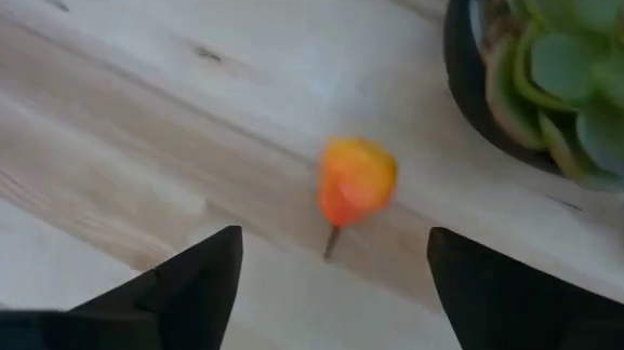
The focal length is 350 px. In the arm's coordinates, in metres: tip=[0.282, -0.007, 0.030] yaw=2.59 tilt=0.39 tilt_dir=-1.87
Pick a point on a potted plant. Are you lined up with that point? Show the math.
Potted plant: at (548, 72)
Where the gripper would land: (339, 228)
Offset right in the picture: about 0.050 m
Offset up in the picture: about 0.043 m
Picture right, in the arm's axes = (cos(yaw), sin(yaw)) = (cos(2.59), sin(2.59)) = (-0.852, 0.524)
Picture up, in the arm's axes = (-sin(yaw), cos(yaw)) = (-0.524, -0.852)
Move = offset right * picture right + offset up * picture up = 0.050 * (-0.852, 0.524) + 0.043 * (-0.524, -0.852) = (-0.065, -0.010) m
Target = tip + move = (0.282, -0.007) + (-0.065, -0.010) = (0.217, -0.017) m
Distance to move = sqrt((-0.065)^2 + (-0.010)^2) = 0.066 m
Lined up (within 0.02 m)? 0.066 >= 0.02, so no
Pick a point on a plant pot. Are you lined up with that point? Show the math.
Plant pot: at (462, 56)
Where the gripper would land: (339, 228)
Offset right in the picture: about 0.036 m
Offset up in the picture: about 0.055 m
Picture right, in the arm's axes = (cos(yaw), sin(yaw)) = (cos(2.59), sin(2.59)) = (-0.852, 0.524)
Picture up, in the arm's axes = (-sin(yaw), cos(yaw)) = (-0.524, -0.852)
Move = offset right * picture right + offset up * picture up = 0.036 * (-0.852, 0.524) + 0.055 * (-0.524, -0.852) = (-0.059, -0.028) m
Target = tip + move = (0.282, -0.007) + (-0.059, -0.028) = (0.223, -0.035) m
Distance to move = sqrt((-0.059)^2 + (-0.028)^2) = 0.065 m
Lined up (within 0.02 m)? 0.065 >= 0.02, so no
